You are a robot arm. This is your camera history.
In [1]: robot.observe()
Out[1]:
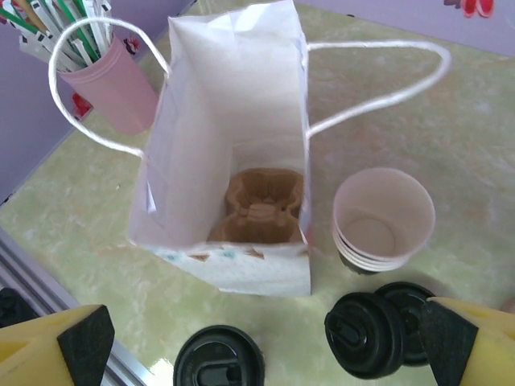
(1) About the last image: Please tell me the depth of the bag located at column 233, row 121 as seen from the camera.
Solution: 407mm or so.
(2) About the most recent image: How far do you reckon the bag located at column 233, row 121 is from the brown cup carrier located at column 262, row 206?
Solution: ~117mm
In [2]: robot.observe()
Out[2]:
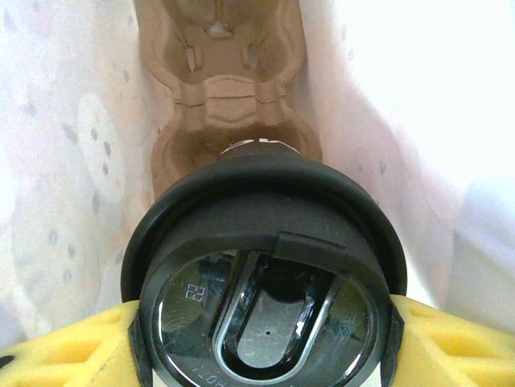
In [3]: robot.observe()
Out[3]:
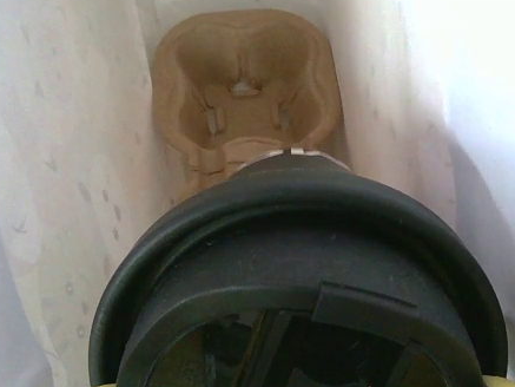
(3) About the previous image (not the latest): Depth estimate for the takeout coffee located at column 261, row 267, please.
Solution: 80mm from the camera.
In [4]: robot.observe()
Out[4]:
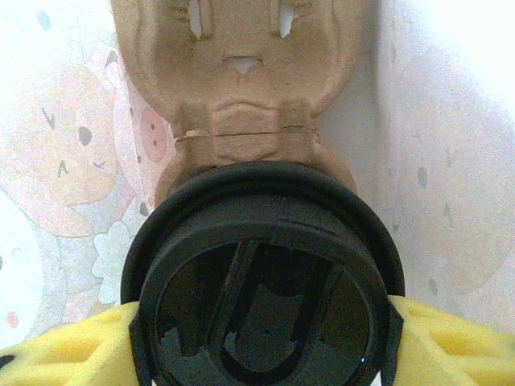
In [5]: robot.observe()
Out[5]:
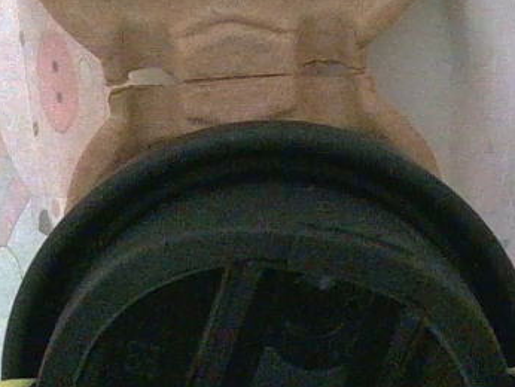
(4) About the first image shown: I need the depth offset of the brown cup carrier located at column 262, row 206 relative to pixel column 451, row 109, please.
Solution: Looks like -96mm.
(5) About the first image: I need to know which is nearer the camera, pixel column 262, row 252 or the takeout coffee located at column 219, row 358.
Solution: Pixel column 262, row 252 is closer to the camera.
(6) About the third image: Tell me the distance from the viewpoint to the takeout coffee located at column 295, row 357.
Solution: Roughly 76mm.
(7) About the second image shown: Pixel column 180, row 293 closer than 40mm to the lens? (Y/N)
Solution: N
